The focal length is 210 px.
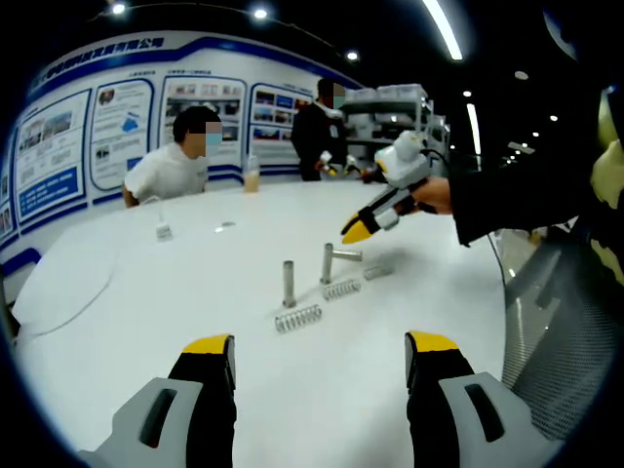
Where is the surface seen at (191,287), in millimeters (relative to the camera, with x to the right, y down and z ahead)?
(-177, 68, 250)

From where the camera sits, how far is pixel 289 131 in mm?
2438

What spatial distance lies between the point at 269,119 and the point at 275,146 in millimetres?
368

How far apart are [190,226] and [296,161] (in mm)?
2447

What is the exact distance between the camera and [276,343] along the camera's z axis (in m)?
0.185

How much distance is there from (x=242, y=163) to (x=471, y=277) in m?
2.377

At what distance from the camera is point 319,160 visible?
1471 mm

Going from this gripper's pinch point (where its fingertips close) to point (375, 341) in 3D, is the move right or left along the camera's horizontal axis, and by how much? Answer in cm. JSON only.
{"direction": "right", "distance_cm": 5.9}

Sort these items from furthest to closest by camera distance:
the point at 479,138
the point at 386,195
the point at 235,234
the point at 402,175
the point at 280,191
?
the point at 479,138, the point at 280,191, the point at 235,234, the point at 386,195, the point at 402,175

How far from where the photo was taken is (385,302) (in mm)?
253

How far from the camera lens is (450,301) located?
0.249 m

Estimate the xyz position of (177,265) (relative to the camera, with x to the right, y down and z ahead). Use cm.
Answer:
(-23.7, 4.5, 29.5)

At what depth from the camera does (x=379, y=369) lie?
158 mm

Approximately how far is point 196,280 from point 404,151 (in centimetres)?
35.6

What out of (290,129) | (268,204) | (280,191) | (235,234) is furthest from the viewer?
(290,129)

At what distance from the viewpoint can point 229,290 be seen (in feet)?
0.843

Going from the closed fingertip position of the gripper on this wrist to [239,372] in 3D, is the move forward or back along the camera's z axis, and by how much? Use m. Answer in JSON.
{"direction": "forward", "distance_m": 0.030}

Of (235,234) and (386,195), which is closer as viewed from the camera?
(386,195)

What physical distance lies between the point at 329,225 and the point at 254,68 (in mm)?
2431

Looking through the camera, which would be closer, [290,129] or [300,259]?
[300,259]

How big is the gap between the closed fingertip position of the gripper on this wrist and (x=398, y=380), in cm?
10.2

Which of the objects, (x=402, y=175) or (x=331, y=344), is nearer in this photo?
(x=331, y=344)

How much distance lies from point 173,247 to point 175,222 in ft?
0.597

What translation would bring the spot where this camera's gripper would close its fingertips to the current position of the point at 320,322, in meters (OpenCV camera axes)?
(0.001, 0.034, 0.103)

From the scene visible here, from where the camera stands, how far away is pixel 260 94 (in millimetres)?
1945

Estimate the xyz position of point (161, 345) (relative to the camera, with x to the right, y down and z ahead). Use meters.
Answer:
(-0.162, 0.111, 0.149)

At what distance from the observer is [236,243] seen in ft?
1.302
